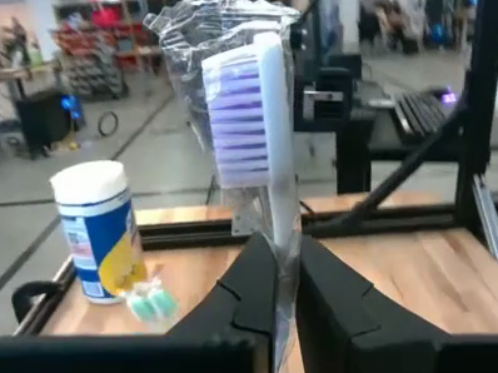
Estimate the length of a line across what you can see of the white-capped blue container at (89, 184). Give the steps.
Real size ≈ 10.6 cm
Edges: (67, 240), (134, 223)
Size in the image = √((134 − 67)² + (240 − 223)²) = 69 px
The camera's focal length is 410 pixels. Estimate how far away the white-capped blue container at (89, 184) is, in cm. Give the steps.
Distance = focal length × real size ÷ size in the image = 410 × 10.6 ÷ 69 = 63.0 cm
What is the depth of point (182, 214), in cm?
106.0
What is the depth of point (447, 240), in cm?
82.0
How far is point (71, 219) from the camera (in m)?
0.625
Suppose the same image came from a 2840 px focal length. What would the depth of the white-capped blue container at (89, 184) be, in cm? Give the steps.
Distance = focal length × real size ÷ size in the image = 2840 × 10.6 ÷ 69 = 436.3 cm
